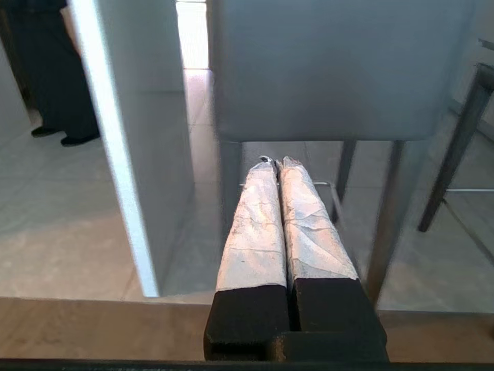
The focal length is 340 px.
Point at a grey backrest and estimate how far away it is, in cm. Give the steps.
Location: (333, 67)
Edges: (213, 70), (454, 70)
Size in the image = 454 - 213 = 241 px
Physical size: about 36.4 cm
Depth = focal length * physical size / size in the image = 340 * 36.4 / 241 = 51.4 cm
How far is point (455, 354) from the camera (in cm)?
81.8
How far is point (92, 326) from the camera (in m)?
0.87
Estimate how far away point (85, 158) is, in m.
1.62
